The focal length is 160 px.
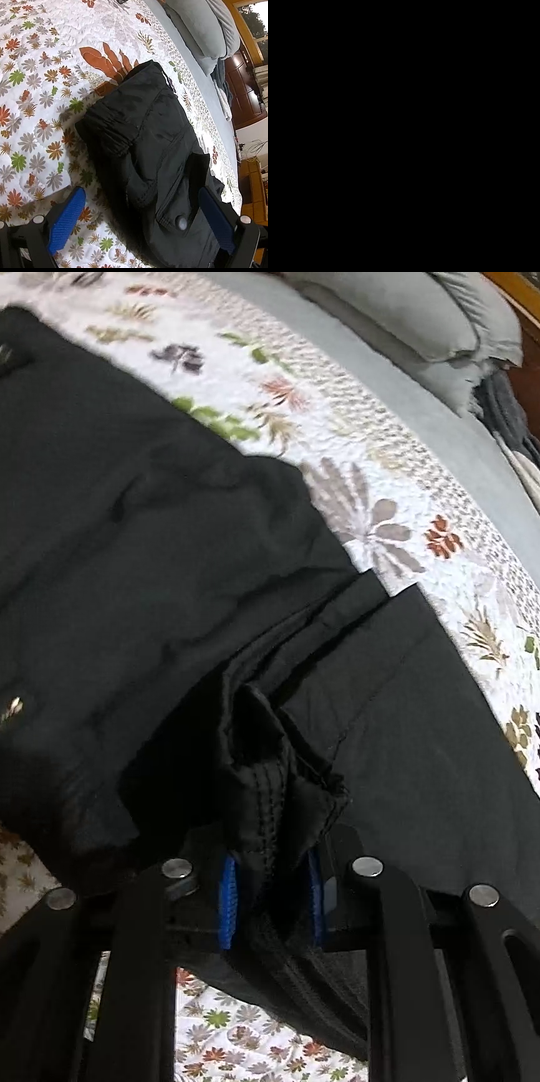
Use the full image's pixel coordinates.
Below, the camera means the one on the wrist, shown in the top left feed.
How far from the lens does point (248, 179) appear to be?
73.73 inches

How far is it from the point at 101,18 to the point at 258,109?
2.272 meters

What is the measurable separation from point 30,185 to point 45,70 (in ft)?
0.305

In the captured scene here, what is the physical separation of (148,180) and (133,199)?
0.058ft

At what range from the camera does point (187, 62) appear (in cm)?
72.5

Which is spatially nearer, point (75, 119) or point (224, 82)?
point (75, 119)

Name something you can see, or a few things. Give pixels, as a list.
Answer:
- flowered quilt (2,87)

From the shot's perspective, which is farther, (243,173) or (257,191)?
(243,173)

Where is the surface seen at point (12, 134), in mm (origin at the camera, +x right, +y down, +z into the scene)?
(-88, -2, 86)

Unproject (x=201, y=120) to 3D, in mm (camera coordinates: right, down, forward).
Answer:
(269, -56, 585)

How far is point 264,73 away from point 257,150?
1.325m

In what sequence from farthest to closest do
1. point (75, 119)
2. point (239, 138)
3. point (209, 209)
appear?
point (239, 138) → point (75, 119) → point (209, 209)

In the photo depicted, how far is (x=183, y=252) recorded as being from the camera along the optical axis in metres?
0.145

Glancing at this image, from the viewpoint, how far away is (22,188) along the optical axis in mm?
85

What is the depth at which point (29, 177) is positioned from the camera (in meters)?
0.091

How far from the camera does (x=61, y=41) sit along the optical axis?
12.8cm

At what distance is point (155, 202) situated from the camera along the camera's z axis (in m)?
0.115

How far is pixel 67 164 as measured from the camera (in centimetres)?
11.3
